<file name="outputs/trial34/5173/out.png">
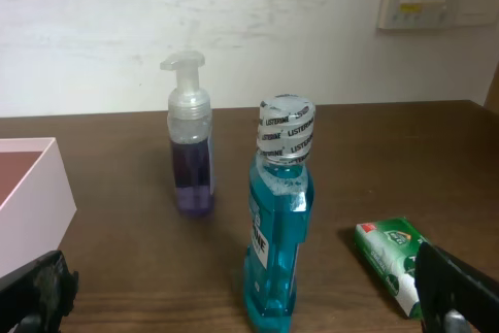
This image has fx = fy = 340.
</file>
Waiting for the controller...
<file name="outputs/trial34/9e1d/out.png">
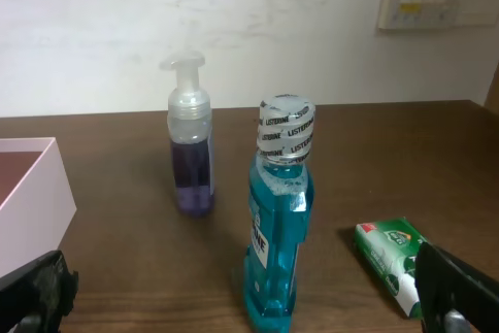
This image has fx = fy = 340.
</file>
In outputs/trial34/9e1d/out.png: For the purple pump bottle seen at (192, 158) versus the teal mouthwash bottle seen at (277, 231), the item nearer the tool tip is the teal mouthwash bottle.
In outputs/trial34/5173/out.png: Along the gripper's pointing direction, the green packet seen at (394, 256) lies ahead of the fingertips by 144 mm.
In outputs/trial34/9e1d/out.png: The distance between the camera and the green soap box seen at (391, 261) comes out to 276 mm.
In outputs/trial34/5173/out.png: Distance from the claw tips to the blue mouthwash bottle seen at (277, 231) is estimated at 106 mm.
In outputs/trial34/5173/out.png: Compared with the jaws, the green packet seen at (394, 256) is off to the right.
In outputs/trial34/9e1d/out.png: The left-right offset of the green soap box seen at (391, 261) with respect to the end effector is 135 mm to the right.
